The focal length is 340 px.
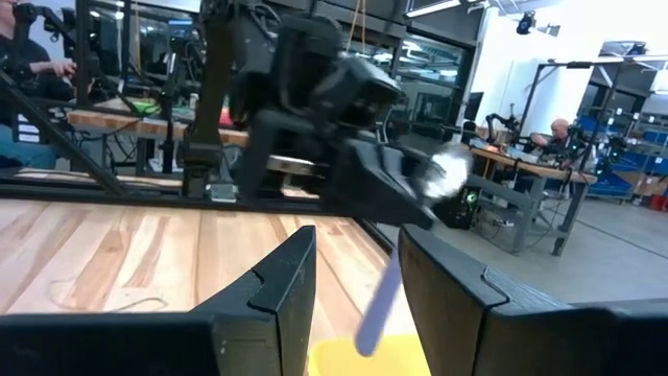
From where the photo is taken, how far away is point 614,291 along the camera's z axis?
281.5 centimetres

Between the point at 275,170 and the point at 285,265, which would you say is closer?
the point at 285,265

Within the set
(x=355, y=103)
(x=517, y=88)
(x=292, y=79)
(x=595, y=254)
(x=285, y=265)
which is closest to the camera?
(x=285, y=265)

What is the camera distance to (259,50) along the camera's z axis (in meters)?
0.405

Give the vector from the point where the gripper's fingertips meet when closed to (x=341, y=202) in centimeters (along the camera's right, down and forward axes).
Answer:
(-0.4, -0.8, 13.8)

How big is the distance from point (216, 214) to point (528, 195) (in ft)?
10.440

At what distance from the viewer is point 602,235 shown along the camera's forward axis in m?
4.351

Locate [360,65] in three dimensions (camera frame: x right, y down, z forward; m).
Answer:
(0.023, -0.100, 0.280)

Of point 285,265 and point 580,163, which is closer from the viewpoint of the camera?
point 285,265

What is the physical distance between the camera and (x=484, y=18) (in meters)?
4.893

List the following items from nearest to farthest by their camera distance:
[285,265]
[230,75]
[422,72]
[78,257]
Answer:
[285,265]
[78,257]
[230,75]
[422,72]

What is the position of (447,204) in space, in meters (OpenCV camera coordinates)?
(1.227, 0.184, 3.628)

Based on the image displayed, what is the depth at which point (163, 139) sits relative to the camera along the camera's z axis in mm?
1545

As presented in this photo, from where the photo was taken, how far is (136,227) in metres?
0.586

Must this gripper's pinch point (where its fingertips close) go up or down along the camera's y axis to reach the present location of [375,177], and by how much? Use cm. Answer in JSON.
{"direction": "up", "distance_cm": 2.5}

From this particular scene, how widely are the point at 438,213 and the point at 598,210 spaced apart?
330.8cm

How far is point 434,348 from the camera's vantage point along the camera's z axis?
0.088 m

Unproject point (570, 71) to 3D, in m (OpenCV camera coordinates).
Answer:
(2.864, -1.386, 4.046)

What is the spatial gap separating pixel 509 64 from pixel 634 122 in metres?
2.180

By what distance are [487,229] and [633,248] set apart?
203.6 centimetres

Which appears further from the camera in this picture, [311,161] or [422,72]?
[422,72]

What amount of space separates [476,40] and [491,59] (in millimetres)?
441

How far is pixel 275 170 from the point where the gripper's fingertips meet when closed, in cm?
12.5

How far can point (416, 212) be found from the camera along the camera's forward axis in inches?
8.81

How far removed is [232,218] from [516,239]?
323.0 centimetres

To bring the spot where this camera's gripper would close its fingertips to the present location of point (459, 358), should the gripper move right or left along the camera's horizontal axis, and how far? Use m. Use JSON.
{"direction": "right", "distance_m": 0.017}

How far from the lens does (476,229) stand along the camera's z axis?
12.101 feet
